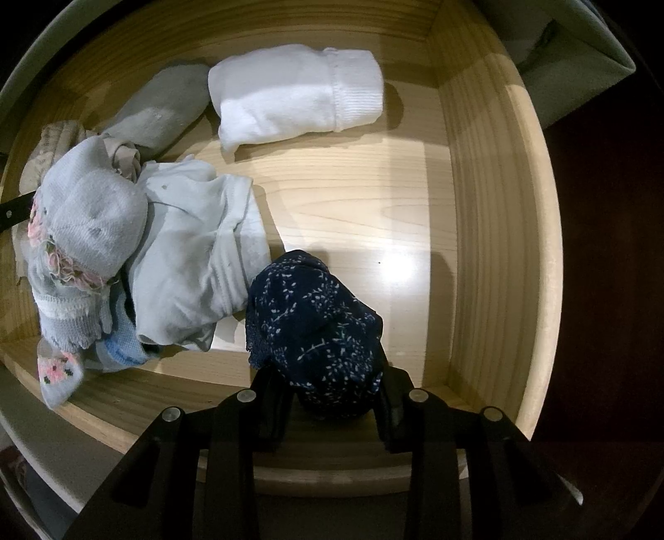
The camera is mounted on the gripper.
Q: how far away is the grey sock at x=162, y=108 from the surface at x=338, y=323
In m, please. Reply in plain English.
A: About 0.144 metres apart.
Q: Estimate the camera's range to the grey sock at x=162, y=108. In m, please. Reply in plain English.
A: I'd say 0.095 metres.
Q: The surface at x=401, y=262 or the surface at x=151, y=251, which one's closer? Reply in plain English.
A: Closer: the surface at x=151, y=251
Q: Which is nearer in depth, the surface at x=338, y=323 or the surface at x=443, y=142? Reply in plain English.
A: Going with the surface at x=338, y=323.
Q: Tell me the distance between the camera and the surface at x=347, y=268. In m, please. Reply in plain English.
A: The surface at x=347, y=268 sits about 0.149 metres away.
Q: Which is farther from the spot the photo was taken from, the surface at x=205, y=252 or the surface at x=338, y=203? Reply in plain English.
A: Looks like the surface at x=338, y=203.
